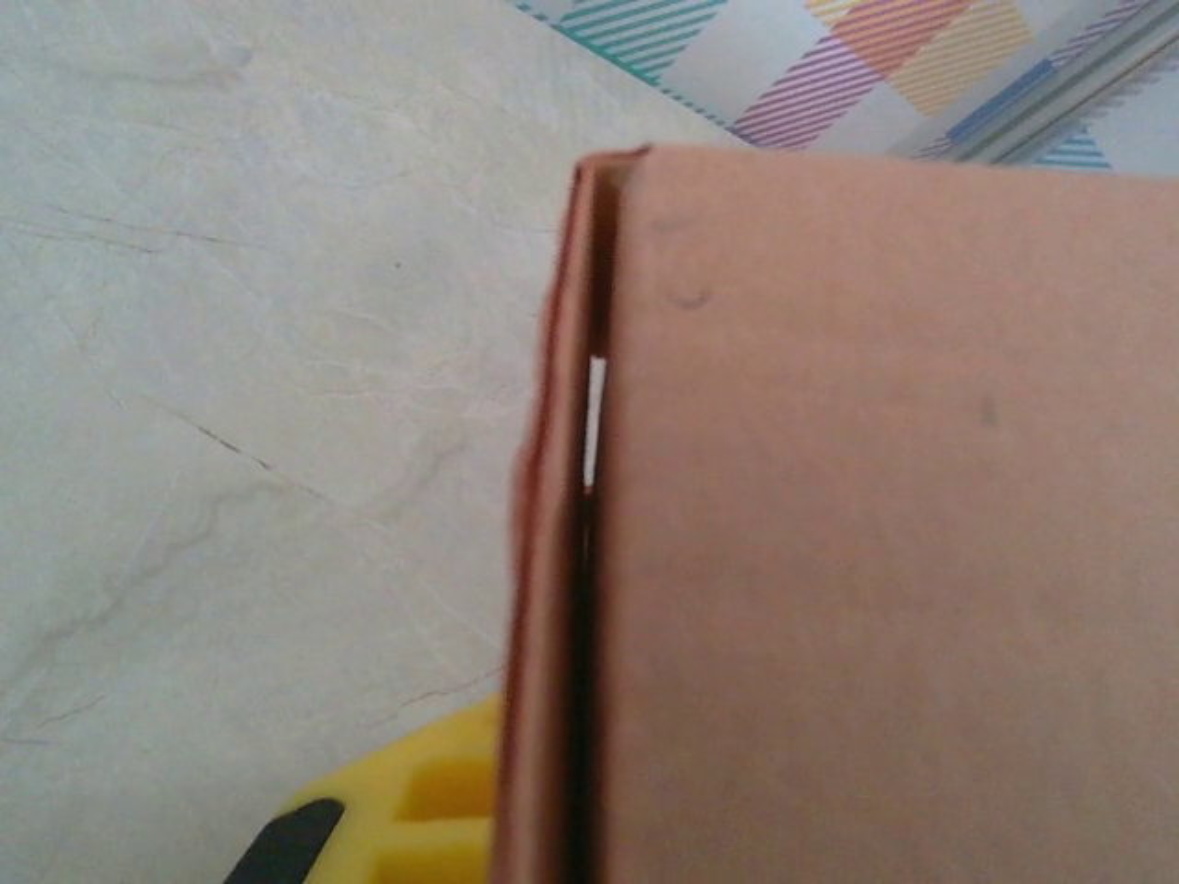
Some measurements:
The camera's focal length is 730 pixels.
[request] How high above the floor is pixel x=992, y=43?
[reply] 0.143 meters
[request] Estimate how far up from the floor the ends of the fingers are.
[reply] 0.082 meters
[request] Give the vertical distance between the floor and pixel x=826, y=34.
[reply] 0.076 meters
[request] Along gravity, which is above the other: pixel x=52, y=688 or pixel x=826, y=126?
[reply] Pixel x=826, y=126
